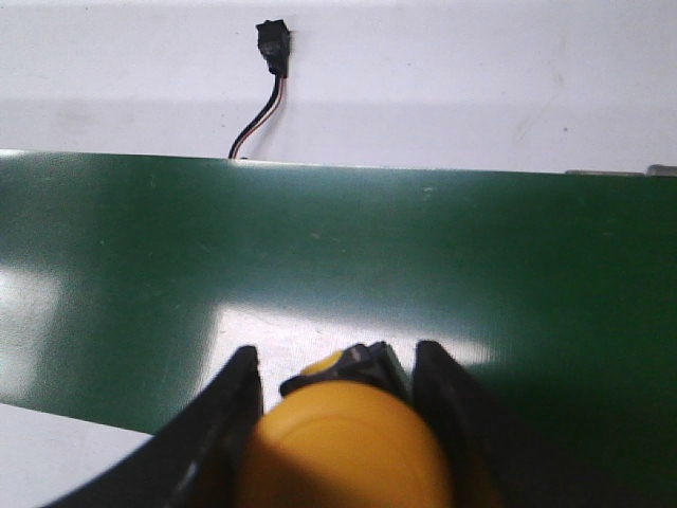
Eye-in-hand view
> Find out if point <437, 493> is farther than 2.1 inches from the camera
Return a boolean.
True
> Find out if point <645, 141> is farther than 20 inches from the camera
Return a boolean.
False
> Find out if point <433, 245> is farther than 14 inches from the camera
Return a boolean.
False
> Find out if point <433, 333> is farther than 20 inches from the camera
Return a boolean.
False
